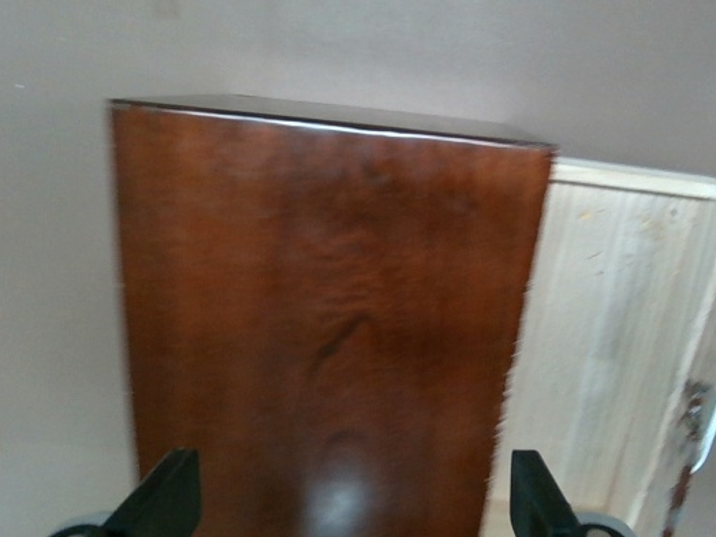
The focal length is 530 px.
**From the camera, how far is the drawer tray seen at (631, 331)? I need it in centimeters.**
About 42 cm.

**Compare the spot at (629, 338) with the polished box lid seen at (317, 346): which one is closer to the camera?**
The polished box lid seen at (317, 346) is nearer.

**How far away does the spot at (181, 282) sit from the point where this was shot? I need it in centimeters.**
Maybe 34 cm.

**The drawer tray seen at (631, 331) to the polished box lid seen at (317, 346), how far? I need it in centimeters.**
26 cm or so.

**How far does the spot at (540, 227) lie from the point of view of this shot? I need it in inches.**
Roughly 12 in.

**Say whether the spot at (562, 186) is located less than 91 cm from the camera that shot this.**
yes

